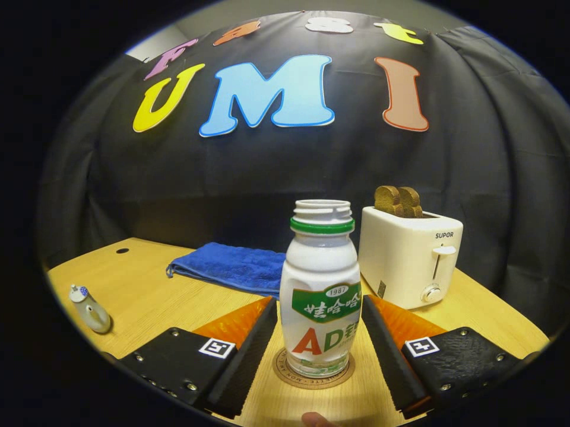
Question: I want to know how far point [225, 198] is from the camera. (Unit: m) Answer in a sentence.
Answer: Relative to the camera, point [225, 198] sits at a depth of 0.465 meters.

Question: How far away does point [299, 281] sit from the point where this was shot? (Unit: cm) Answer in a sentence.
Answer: The camera sees point [299, 281] at a depth of 9.7 centimeters.

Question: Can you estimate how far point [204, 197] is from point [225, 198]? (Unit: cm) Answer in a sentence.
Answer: As the crow flies, point [225, 198] to point [204, 197] is 6.6 centimeters.

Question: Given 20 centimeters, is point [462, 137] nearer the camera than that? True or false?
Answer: false

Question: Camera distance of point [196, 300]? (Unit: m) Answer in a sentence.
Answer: Relative to the camera, point [196, 300] sits at a depth of 0.273 meters.

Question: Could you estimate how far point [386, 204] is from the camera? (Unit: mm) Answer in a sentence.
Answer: The z-distance from the camera to point [386, 204] is 297 millimeters.

